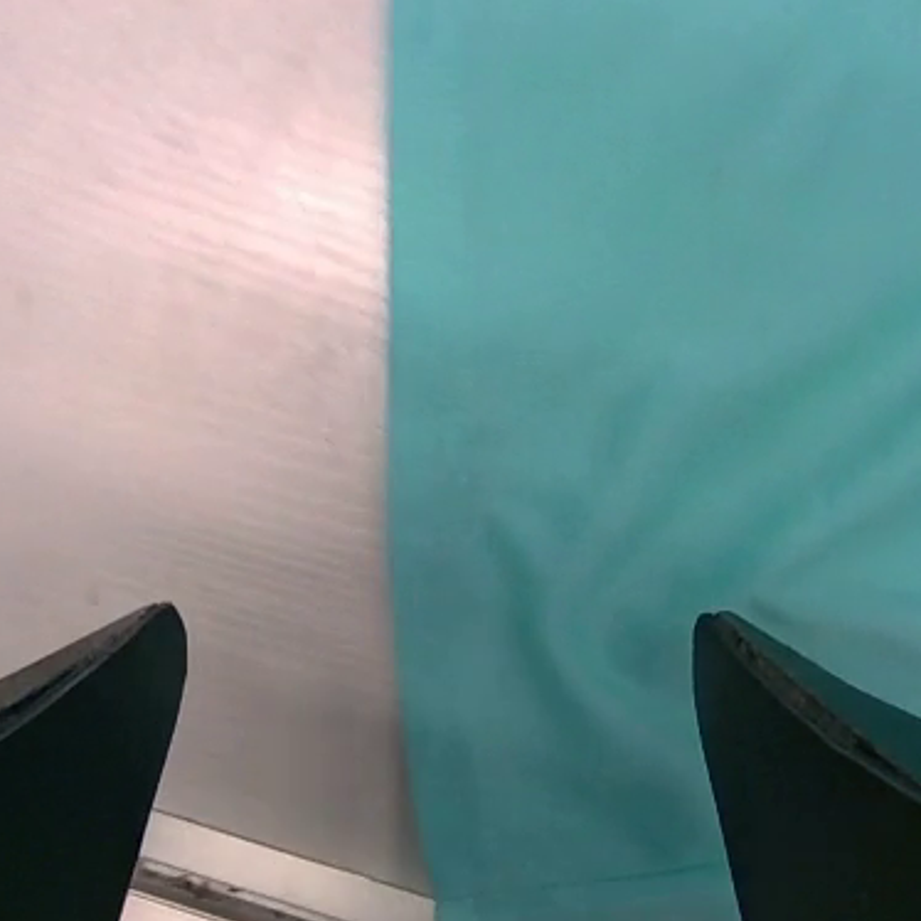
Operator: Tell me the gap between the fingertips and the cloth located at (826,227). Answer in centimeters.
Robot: 12.1 centimeters
